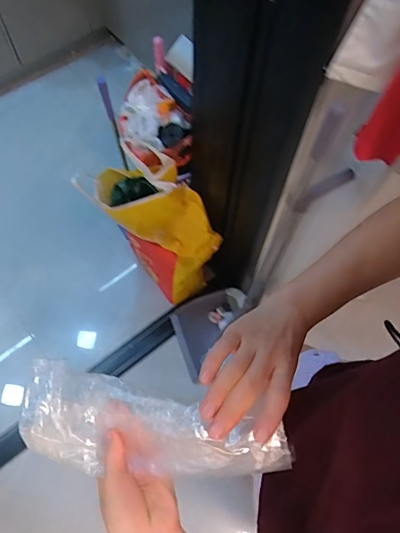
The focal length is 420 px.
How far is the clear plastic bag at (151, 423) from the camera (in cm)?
38.9
